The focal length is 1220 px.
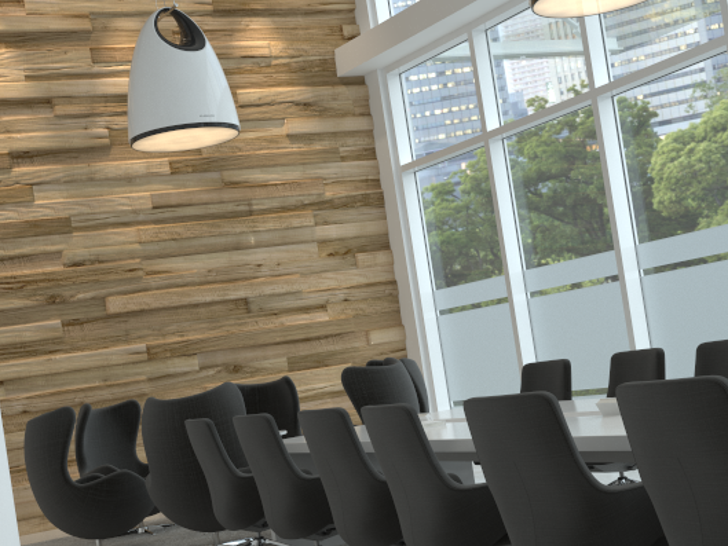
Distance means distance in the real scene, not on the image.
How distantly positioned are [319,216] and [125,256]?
2190mm

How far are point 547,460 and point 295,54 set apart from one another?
9954 mm

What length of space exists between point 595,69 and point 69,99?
5.16 metres

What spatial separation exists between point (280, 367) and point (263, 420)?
269 inches

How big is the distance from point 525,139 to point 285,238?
281cm

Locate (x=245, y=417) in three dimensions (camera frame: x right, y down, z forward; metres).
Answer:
(-0.60, 0.73, 6.13)

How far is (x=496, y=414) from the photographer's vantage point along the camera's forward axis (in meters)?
4.06

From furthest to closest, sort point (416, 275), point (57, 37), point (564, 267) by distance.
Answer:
1. point (416, 275)
2. point (57, 37)
3. point (564, 267)

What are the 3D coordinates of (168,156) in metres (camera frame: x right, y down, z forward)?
(-2.01, -1.20, 12.62)

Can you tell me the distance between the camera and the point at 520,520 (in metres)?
4.14

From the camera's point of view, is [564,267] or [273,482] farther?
[564,267]

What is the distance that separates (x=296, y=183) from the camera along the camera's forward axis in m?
13.1

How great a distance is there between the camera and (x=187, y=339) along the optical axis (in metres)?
12.4

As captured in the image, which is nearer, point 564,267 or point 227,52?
point 564,267

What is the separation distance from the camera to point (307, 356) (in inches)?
511

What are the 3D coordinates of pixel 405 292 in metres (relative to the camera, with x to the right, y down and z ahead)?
(0.45, 0.22, 13.40)

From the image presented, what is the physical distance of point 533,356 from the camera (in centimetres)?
1199

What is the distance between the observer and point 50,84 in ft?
39.9

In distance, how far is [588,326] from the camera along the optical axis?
11.3 metres

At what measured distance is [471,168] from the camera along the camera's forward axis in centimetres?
1261

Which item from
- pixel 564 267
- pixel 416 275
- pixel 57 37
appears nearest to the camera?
pixel 564 267

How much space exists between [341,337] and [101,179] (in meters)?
3.03

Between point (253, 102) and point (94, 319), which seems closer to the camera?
point (94, 319)
